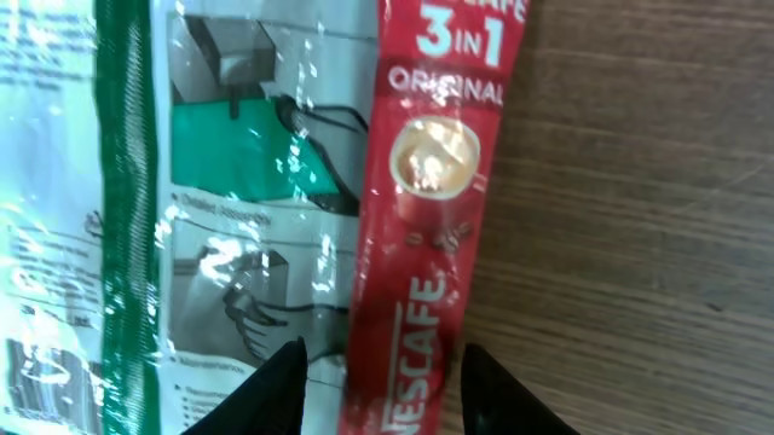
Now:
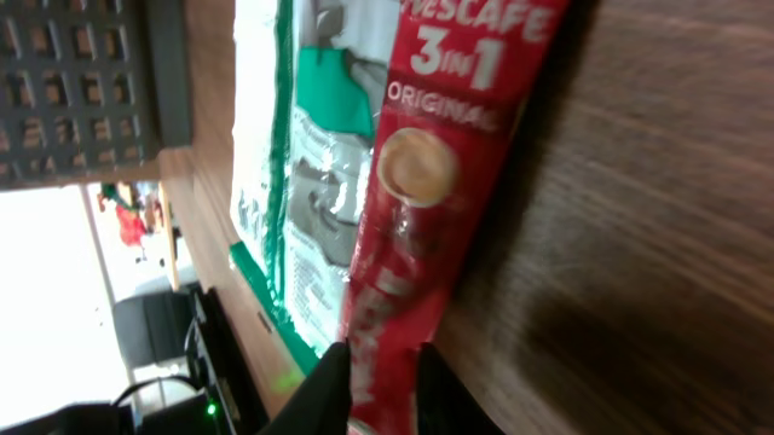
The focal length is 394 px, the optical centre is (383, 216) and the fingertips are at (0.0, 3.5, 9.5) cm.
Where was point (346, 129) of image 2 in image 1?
[289, 193]
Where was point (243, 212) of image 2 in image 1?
[27, 378]
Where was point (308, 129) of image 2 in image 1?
[216, 207]
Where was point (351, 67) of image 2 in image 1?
[294, 116]
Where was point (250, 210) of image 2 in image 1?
[49, 370]
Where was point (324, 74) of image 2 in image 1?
[243, 130]
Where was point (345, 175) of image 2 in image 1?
[296, 248]
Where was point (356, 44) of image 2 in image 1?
[297, 87]
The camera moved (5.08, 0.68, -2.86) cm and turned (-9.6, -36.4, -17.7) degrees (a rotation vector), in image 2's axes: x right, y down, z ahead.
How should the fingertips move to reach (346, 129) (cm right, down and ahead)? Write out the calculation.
In image 1: (289, 193)
Lens distortion: small
With the camera's turn undone = (289, 193) rotated by (9.6, 36.4, 17.7) degrees = (572, 132)
Parallax in x = 572 - 346 = 226 px
Pixels from centre = 572 - 383 = 189 px
Depth = (focal length × move right - pixels from centre × move ahead) / parallax = (394 × 5.08 - 189 × (-2.86)) / 226 = (2001.52 - (-540.54)) / 226 = 2542.06 / 226 = 11.2 cm
Right of the camera = (x - centre x) × depth / focal length = (346 - 383) × 11.2 / 394 = -1.1 cm
Down from the camera = (y - centre y) × depth / focal length = (129 - 216) × 11.2 / 394 = -2.5 cm
From the fingertips = (right, down, depth) - fingertips = (-1.1, -2.5, 11.2) - (0.0, 3.5, 9.5) = (-1.1, -6.0, 1.7) cm
Would the fingertips close on that exact spot? no
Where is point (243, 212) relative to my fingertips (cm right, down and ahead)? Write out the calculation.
In image 1: (27, 378)
Lens distortion: small
With the camera's turn undone = (27, 378) rotated by (9.6, 36.4, 17.7) degrees = (333, 223)
Parallax in x = 333 - 243 = 90 px
Pixels from centre = 333 - 383 = -50 px
Depth = (focal length × move right - pixels from centre × move ahead) / parallax = (394 × 5.08 - (-50) × (-2.86)) / 90 = (2001.52 - 143) / 90 = 1858.52 / 90 = 20.7 cm
Right of the camera = (x - centre x) × depth / focal length = (243 - 383) × 20.7 / 394 = -7.4 cm
Down from the camera = (y - centre y) × depth / focal length = (212 - 216) × 20.7 / 394 = -0.2 cm
From the fingertips = (right, down, depth) - fingertips = (-7.4, -0.2, 20.7) - (0.0, 3.5, 9.5) = (-7.4, -3.7, 11.2) cm
Would the fingertips close on that exact spot? no
